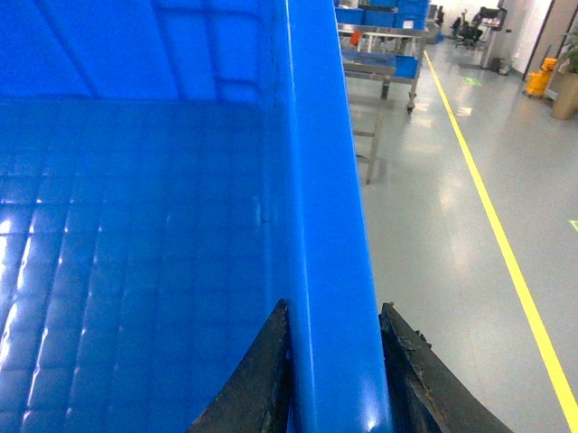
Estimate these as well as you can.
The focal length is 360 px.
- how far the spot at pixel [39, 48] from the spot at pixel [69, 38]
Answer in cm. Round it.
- Approximately 3 centimetres.
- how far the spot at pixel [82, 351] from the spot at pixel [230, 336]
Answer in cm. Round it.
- Approximately 8 centimetres.
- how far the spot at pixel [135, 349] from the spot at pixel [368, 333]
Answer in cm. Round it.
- Approximately 18 centimetres.
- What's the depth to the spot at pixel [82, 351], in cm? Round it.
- Approximately 21 centimetres.
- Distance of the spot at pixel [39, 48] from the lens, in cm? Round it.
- Approximately 25 centimetres.
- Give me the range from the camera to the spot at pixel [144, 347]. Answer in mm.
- Approximately 209 millimetres.
